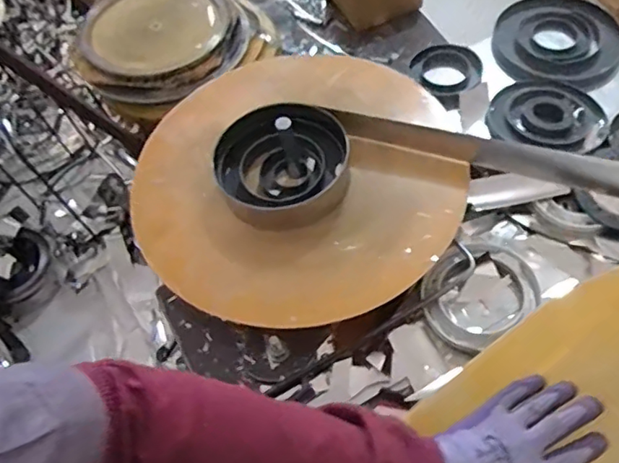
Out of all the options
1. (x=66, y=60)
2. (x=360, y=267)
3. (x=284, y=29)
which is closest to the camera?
(x=360, y=267)

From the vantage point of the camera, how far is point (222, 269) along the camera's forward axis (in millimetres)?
614

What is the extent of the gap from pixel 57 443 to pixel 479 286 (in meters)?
0.455

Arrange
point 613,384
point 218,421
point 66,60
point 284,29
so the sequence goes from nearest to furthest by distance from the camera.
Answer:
point 218,421 → point 613,384 → point 284,29 → point 66,60

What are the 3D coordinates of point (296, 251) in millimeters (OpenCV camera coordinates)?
(-12, 22, 610)

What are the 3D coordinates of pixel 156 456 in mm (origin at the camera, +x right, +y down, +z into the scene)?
(-89, 134, 335)

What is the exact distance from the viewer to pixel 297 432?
35.2 centimetres

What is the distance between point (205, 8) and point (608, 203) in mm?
1083

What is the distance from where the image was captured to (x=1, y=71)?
6.675 ft

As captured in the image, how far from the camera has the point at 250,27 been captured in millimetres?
1343

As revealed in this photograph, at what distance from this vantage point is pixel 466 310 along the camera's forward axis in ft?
1.970

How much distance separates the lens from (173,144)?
708mm

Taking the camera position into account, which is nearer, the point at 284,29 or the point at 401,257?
the point at 401,257

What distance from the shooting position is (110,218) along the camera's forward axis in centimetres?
163.5

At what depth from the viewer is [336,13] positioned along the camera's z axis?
174.4 cm

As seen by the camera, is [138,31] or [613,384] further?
[138,31]

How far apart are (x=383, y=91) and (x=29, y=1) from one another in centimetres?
205.8

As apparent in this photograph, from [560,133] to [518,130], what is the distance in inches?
2.11

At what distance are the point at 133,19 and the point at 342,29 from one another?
0.663m

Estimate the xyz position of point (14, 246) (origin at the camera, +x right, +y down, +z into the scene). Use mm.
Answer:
(-786, 42, 1584)

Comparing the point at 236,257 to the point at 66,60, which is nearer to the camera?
the point at 236,257

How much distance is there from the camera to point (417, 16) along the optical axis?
1649 millimetres

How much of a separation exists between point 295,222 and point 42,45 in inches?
77.10
